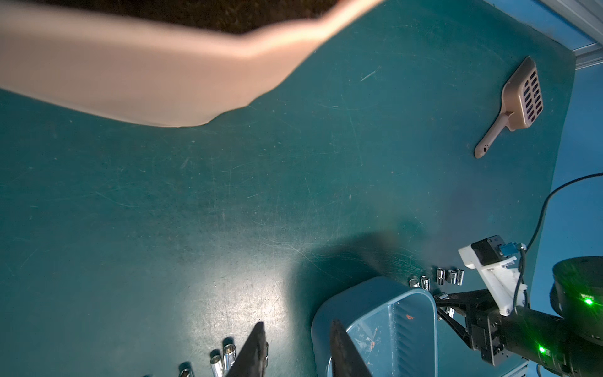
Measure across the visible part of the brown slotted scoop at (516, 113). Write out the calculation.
Actual size ≈ 6.4 cm
Opposite edges: (501, 106), (534, 121)
Size in the image = √((534 − 501)² + (121 − 106)²) = 36 px
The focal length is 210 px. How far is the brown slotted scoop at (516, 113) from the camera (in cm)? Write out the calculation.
Distance from the camera = focal length × actual size ÷ size in the image = 210 × 6.4 ÷ 36 = 37.3 cm
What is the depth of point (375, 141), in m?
0.273
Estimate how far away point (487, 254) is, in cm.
28.8
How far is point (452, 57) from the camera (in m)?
0.306
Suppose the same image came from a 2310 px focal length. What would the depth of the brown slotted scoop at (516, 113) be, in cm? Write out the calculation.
Distance from the camera = focal length × actual size ÷ size in the image = 2310 × 6.4 ÷ 36 = 410.7 cm
